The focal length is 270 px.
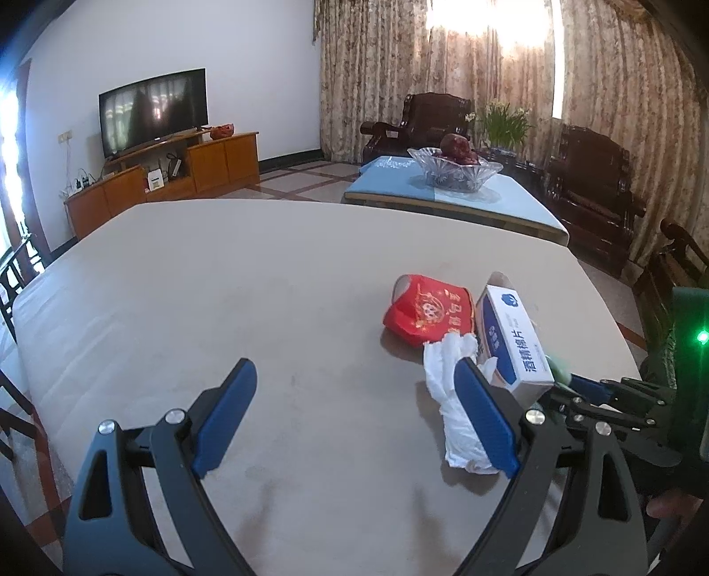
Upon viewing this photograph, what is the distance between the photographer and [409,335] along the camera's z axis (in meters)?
0.227

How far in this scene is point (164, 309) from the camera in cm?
28.0

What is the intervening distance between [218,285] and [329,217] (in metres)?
0.244

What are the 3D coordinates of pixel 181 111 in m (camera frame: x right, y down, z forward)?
(-1.702, -1.741, 1.798)

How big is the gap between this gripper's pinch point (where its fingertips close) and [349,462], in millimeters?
86

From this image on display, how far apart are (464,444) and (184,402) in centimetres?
22.1

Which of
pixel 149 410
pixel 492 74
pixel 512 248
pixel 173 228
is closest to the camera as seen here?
pixel 149 410

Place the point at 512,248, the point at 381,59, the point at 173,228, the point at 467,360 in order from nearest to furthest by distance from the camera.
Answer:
1. the point at 467,360
2. the point at 512,248
3. the point at 173,228
4. the point at 381,59

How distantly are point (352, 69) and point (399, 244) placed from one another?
11.919ft

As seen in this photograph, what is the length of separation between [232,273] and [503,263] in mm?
390

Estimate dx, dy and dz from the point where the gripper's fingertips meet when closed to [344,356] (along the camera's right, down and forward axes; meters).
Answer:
(-0.011, 0.023, 0.105)

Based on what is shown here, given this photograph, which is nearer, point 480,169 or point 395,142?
point 480,169

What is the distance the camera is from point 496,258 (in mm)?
376

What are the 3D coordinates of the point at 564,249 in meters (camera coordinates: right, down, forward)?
(0.415, -0.083, 0.425)

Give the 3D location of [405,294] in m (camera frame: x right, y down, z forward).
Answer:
(0.043, 0.004, 0.236)

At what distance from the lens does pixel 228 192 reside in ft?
8.227

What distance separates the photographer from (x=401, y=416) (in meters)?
0.187

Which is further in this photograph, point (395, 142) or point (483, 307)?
point (395, 142)

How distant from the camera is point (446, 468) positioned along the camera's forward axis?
0.150 m

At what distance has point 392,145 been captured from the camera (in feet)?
7.801

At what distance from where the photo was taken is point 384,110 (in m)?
2.777

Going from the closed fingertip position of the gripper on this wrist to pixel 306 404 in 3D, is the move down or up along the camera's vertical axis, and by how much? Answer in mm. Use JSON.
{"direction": "down", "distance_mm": 54}

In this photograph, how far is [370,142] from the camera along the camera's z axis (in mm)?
2332

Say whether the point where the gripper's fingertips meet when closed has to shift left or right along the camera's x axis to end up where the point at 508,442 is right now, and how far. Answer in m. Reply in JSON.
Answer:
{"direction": "right", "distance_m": 0.046}

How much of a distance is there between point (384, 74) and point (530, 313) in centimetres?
345.1

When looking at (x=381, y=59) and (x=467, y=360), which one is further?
(x=381, y=59)

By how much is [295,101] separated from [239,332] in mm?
3793
